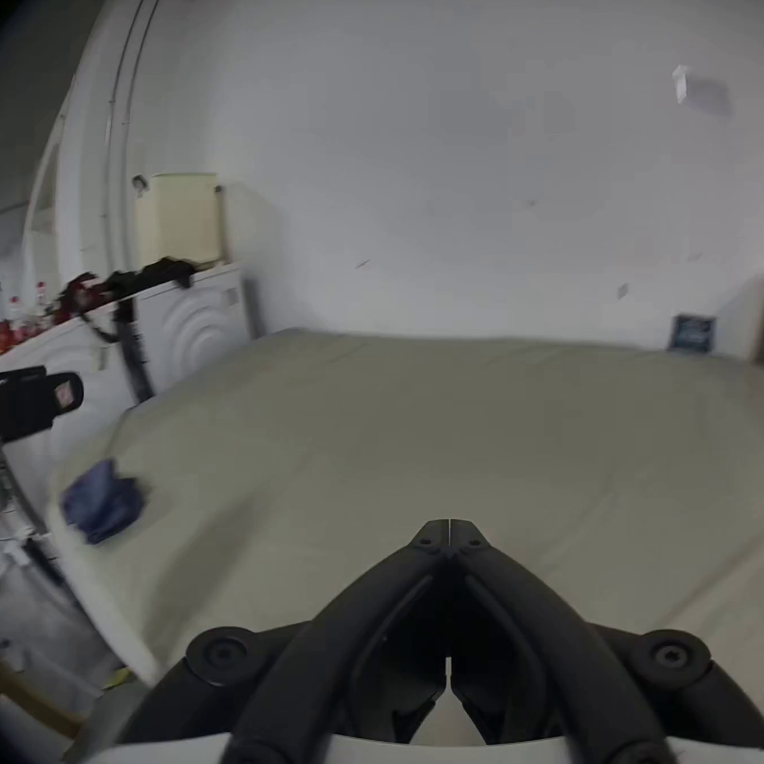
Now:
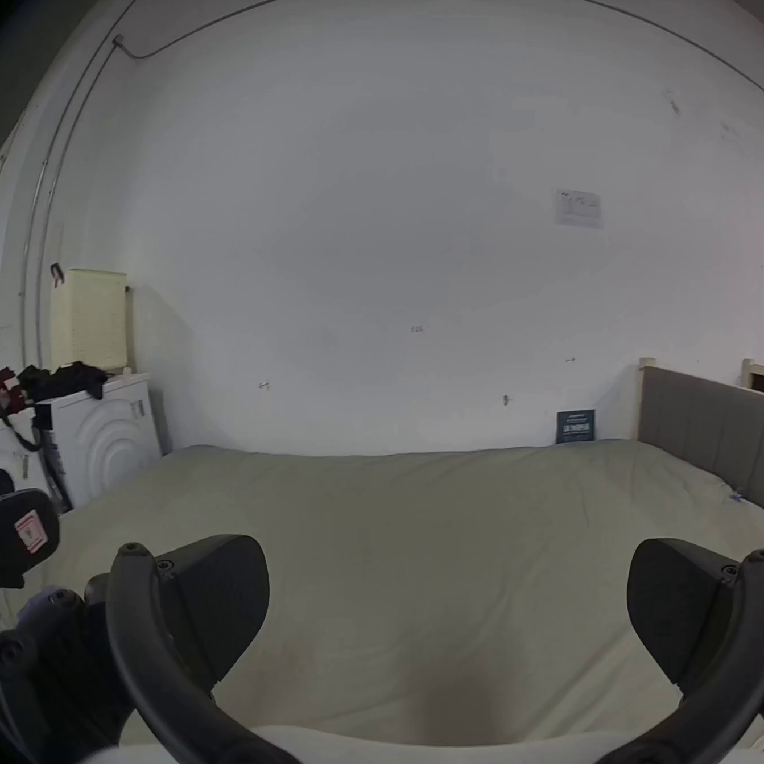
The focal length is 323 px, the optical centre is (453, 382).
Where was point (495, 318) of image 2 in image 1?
[615, 201]
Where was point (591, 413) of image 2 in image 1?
[711, 322]
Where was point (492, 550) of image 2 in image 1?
[599, 441]
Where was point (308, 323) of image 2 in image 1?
[409, 199]
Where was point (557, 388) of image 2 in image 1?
[677, 288]
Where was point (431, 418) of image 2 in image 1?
[539, 303]
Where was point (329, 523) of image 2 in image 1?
[419, 394]
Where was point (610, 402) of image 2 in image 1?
[732, 313]
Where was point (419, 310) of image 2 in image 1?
[531, 186]
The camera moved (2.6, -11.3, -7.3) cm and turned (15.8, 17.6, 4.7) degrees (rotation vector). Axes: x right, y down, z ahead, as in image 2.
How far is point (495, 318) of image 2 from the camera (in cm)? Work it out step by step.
In image 1: (615, 201)
Lens distortion: too large to triangulate
Depth by eye ≈ 121.4 cm
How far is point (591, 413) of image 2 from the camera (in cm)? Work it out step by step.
In image 1: (711, 322)
Lens distortion: too large to triangulate
Depth by eye ≈ 130.4 cm
